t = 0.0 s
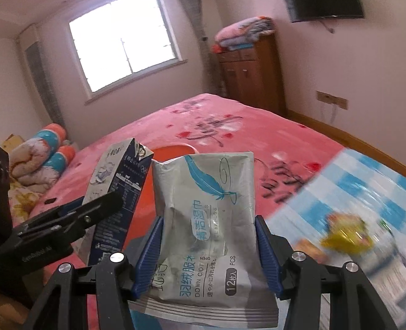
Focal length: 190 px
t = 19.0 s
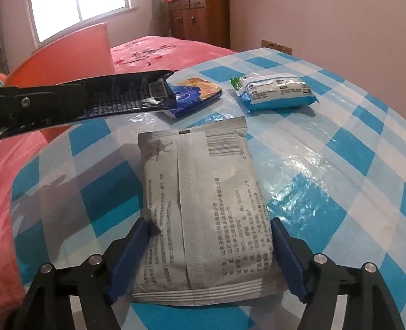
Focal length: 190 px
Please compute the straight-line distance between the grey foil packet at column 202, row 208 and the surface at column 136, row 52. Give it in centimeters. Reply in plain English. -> Straight line: 112.9 centimeters.
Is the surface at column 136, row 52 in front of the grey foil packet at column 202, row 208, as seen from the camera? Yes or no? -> No.
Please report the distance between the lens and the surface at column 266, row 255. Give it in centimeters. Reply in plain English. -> The camera is 9.1 centimeters from the surface at column 266, row 255.
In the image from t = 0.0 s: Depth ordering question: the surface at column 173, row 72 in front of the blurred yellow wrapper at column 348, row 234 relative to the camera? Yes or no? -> No.
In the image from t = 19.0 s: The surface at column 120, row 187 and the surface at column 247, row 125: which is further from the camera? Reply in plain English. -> The surface at column 247, row 125 is deeper.
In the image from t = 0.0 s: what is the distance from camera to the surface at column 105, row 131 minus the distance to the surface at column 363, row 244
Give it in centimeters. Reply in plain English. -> 231.7 centimeters more distance.
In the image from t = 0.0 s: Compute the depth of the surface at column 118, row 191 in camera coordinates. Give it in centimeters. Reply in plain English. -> About 15.8 centimeters from the camera.
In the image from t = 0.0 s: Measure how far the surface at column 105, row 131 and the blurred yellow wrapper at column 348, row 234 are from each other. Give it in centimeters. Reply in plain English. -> Straight line: 285.8 centimeters.
